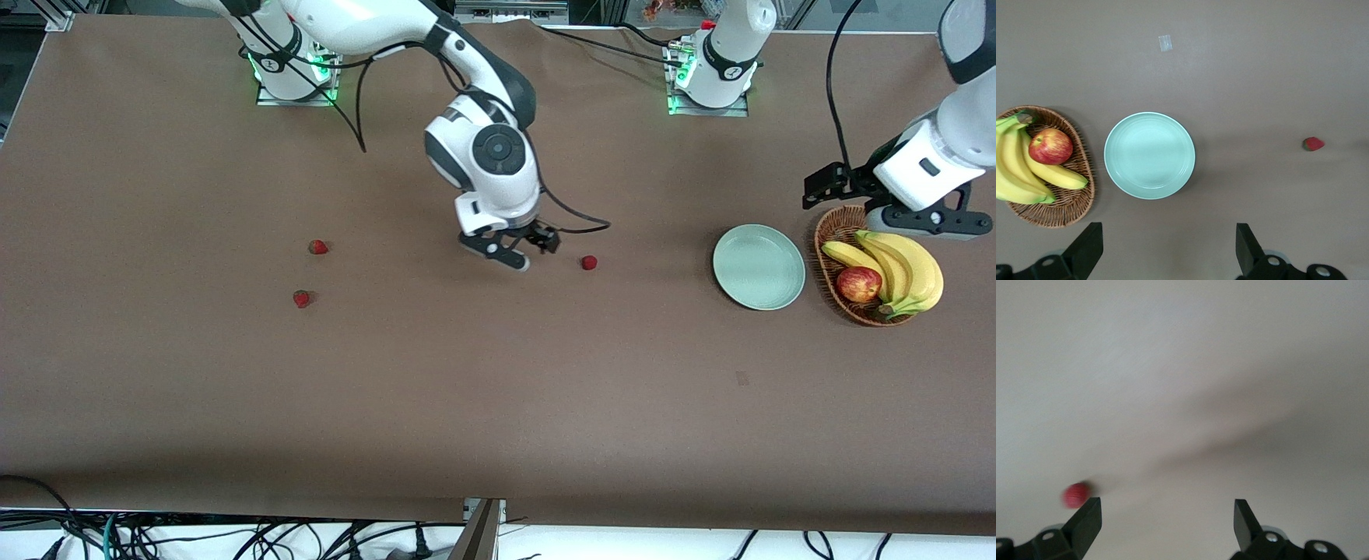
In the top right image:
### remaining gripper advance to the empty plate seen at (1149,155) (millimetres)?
Approximately 351 mm

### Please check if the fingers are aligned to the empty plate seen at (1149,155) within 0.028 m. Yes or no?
No

